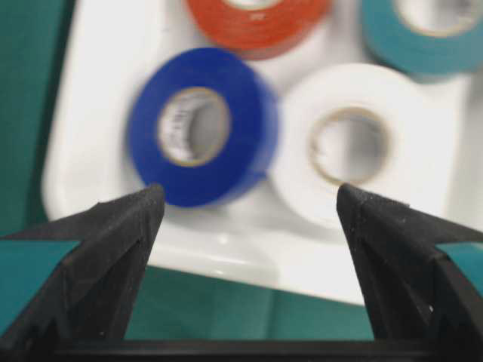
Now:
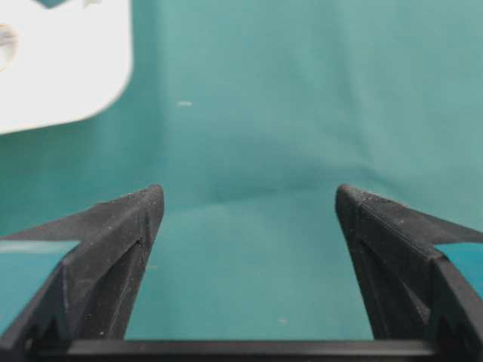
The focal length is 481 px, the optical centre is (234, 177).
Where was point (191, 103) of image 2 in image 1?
out of view
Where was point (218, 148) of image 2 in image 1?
out of view
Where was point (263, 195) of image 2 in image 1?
out of view
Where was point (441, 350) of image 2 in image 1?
on the gripper
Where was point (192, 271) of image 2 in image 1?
out of view
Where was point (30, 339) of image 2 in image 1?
on the gripper
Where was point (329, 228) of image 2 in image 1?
out of view
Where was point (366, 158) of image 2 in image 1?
out of view
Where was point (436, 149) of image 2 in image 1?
out of view
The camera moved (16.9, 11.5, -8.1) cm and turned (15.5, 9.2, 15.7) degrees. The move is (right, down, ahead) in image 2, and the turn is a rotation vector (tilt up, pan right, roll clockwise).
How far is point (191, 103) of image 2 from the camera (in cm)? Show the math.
Match in image 1: out of view, so can't triangulate
Depth by eye ≈ 30.1 cm
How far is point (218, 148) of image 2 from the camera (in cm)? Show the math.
Match in image 1: out of view, so can't triangulate
Depth by eye ≈ 29.2 cm
